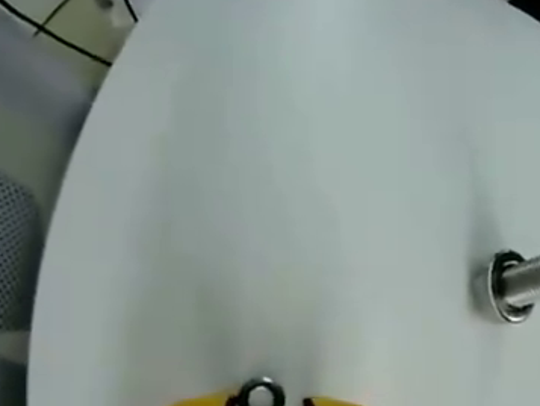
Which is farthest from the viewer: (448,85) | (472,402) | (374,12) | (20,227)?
(374,12)

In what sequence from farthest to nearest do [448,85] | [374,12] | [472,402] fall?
[374,12], [448,85], [472,402]

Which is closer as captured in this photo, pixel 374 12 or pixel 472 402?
pixel 472 402

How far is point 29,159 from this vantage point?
149 mm

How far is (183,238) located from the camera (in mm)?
135

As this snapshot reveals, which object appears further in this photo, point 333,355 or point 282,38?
point 282,38

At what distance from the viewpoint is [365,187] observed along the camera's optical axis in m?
0.148

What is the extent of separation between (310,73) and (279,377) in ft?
0.528

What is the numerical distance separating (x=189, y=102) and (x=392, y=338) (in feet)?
0.505

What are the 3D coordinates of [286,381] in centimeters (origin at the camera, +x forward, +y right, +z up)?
(11.1, 0.7, -6.9)

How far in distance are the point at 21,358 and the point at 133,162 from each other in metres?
0.118

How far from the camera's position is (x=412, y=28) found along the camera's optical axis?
214 mm

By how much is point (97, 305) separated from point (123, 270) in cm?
2.0

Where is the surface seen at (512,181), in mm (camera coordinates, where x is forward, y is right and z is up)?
(158, 149, 21)

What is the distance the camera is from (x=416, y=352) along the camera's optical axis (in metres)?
0.117

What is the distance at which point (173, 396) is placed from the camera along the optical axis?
107 mm

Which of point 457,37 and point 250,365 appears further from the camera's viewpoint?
point 457,37

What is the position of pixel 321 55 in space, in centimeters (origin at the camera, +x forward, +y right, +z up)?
(18.7, 3.3, 9.4)

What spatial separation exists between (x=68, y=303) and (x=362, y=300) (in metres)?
0.131

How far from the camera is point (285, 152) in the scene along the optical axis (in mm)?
154

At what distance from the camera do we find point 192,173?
0.487ft

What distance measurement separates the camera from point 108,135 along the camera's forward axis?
158 mm

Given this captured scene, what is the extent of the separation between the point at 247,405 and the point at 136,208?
0.099m
